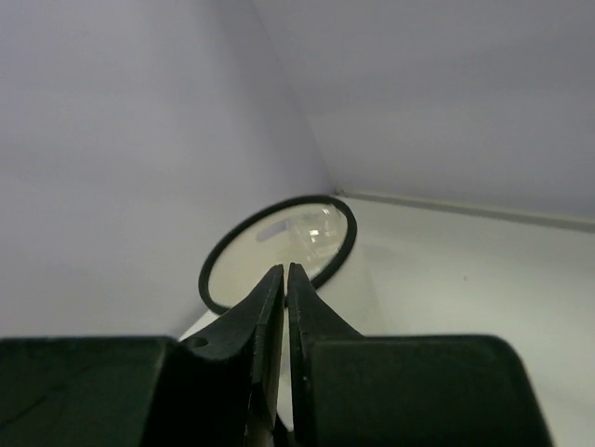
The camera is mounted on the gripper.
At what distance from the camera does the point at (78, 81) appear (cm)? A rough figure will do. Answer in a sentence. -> The point at (78, 81) appears at a camera distance of 60 centimetres.
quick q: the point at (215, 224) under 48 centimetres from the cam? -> no
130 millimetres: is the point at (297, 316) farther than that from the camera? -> no
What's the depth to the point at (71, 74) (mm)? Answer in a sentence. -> The distance between the lens and the point at (71, 74) is 590 millimetres.
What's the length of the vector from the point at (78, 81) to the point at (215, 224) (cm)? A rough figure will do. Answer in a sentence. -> The Euclidean distance from the point at (78, 81) to the point at (215, 224) measures 36 centimetres.
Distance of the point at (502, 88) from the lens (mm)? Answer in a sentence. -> The z-distance from the camera to the point at (502, 88) is 554 millimetres.
